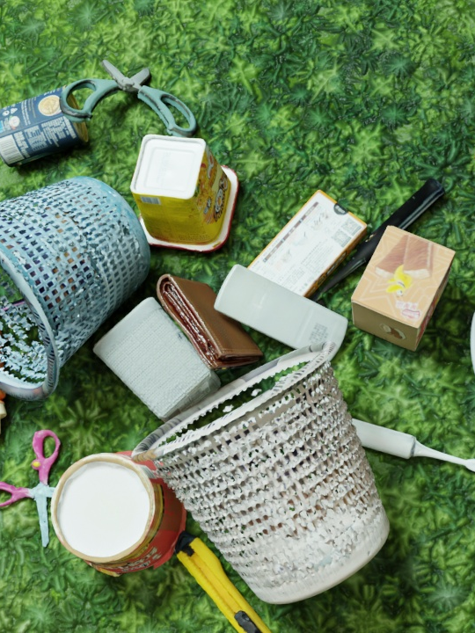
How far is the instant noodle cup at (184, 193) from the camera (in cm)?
95.2
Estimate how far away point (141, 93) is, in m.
1.010
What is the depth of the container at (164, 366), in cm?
91.2
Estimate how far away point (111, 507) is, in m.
0.804
